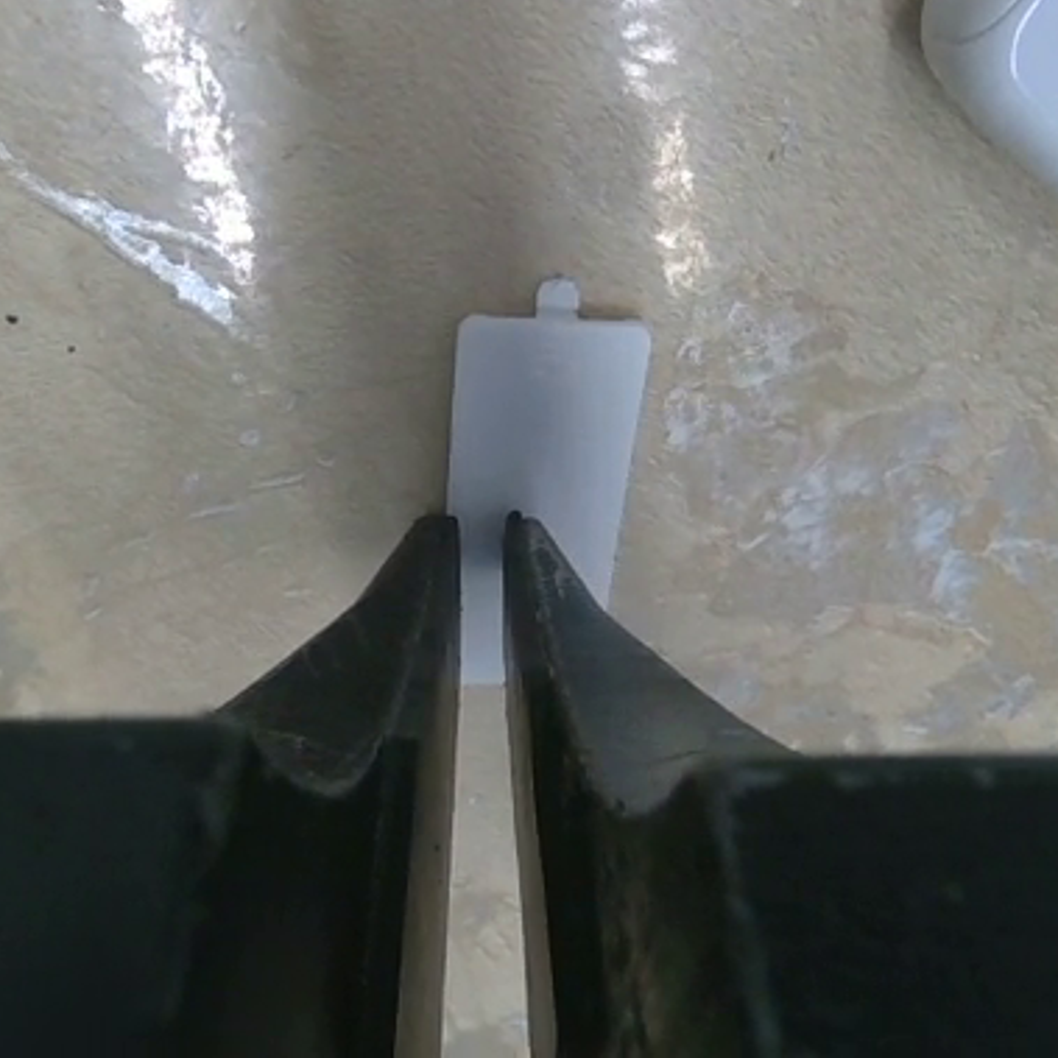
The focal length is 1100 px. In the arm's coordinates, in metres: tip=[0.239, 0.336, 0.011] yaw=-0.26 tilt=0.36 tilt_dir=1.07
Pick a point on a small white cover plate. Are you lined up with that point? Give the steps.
Small white cover plate: at (545, 403)
Going straight down, the gripper lands at: (480, 537)
Error right in the image ≈ 0.008 m
Error up in the image ≈ 0.020 m
Image right, in the arm's axes = (cos(yaw), sin(yaw)) = (cos(-0.26), sin(-0.26)) = (0.966, -0.257)
Image up, in the arm's axes = (-sin(yaw), cos(yaw)) = (0.257, 0.966)
Move = error right · image right + error up · image up = 0.008 · (0.966, -0.257) + 0.020 · (0.257, 0.966) = (0.013, 0.017) m
New position = tip + move = (0.239, 0.336) + (0.013, 0.017) = (0.252, 0.353) m
Distance to move = √(0.013² + 0.017²) = 0.021 m
Lined up (within 0.02 m)? 0.021 ≥ 0.02, so no
